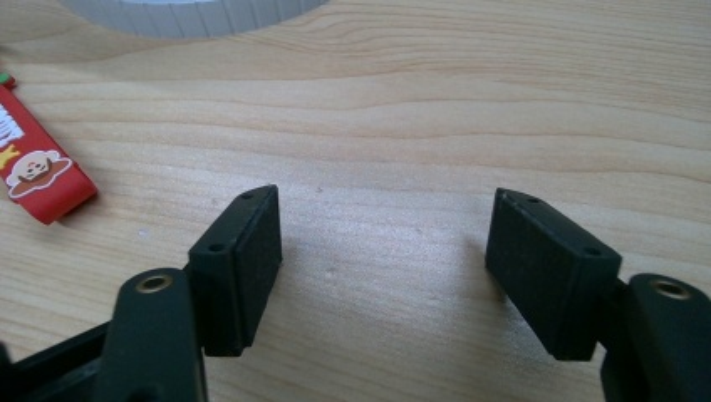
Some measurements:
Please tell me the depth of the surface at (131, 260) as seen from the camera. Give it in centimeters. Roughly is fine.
About 11 centimeters
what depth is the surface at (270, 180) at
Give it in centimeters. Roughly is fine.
About 12 centimeters
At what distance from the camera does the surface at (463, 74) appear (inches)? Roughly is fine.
About 6 inches
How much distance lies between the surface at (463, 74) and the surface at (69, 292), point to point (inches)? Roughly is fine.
About 6 inches
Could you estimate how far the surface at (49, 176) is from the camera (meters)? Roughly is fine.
About 0.10 meters
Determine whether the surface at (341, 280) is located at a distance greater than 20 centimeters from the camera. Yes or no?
No
